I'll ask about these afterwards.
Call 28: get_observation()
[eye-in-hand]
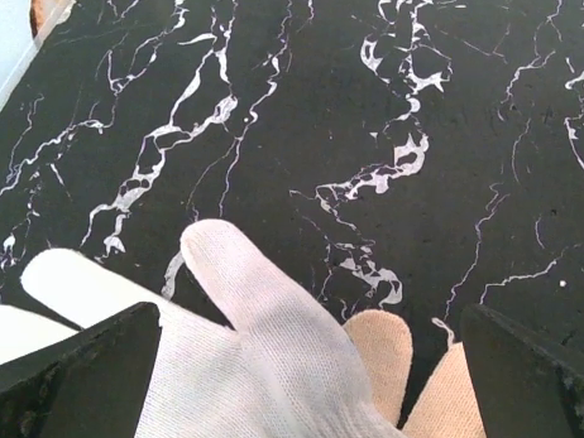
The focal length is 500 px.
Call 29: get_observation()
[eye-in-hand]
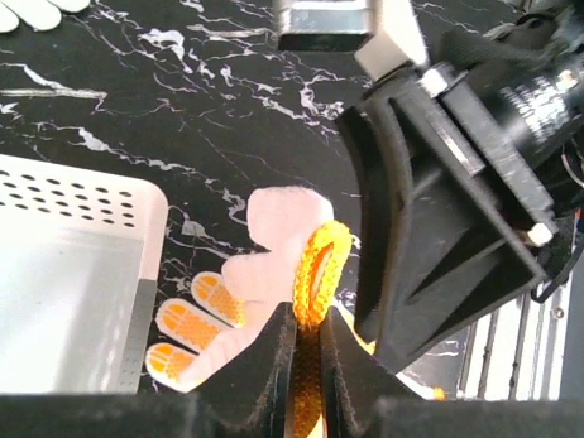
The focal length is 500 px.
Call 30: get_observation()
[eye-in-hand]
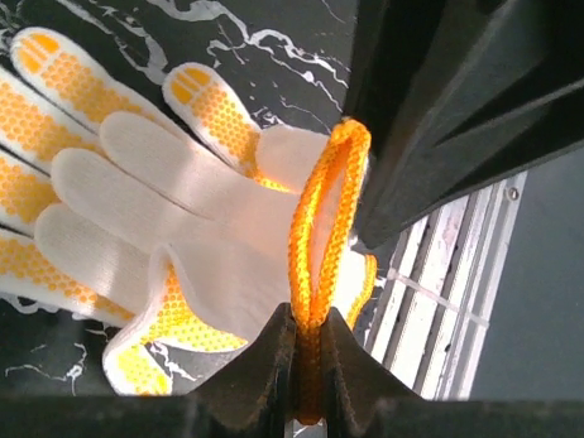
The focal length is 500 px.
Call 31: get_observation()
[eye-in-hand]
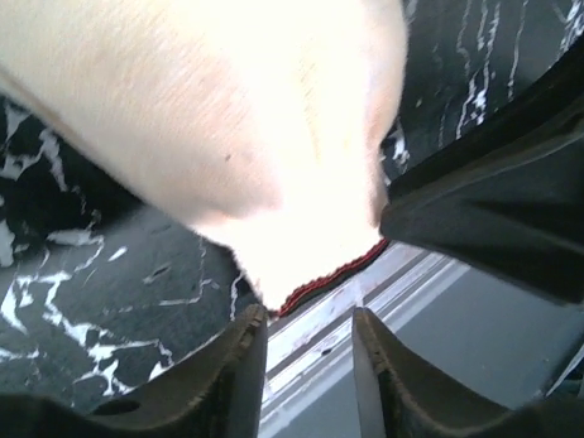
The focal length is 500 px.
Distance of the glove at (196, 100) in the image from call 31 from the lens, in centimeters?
13.7 centimetres.

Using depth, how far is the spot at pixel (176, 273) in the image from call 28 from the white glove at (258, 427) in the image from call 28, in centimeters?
8.5 centimetres.

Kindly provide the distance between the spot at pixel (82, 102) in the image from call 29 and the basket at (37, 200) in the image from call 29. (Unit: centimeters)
11.6 centimetres.

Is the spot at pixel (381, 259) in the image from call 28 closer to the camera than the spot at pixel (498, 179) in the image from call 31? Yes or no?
No.

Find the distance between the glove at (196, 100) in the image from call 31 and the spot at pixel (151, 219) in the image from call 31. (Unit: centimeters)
5.1 centimetres.

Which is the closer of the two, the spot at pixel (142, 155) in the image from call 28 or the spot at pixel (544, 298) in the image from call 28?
The spot at pixel (544, 298) in the image from call 28.

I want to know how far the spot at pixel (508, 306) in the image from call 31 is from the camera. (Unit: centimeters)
44.1 centimetres.

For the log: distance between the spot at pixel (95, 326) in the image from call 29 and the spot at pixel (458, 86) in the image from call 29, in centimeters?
29.3 centimetres.

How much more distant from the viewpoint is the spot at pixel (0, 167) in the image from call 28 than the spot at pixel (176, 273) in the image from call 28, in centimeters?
5.4 centimetres.

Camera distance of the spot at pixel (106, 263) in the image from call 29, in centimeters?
37.7 centimetres.

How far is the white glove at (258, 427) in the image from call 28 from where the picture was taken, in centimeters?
17.9 centimetres.

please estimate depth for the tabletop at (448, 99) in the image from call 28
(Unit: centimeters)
26.4 centimetres.

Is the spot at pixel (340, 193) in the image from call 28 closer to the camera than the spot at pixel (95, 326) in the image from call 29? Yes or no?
Yes.

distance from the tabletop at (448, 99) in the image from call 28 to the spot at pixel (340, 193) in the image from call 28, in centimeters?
8.1 centimetres.

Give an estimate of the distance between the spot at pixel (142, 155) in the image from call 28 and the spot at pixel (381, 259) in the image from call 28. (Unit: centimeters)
14.3 centimetres.

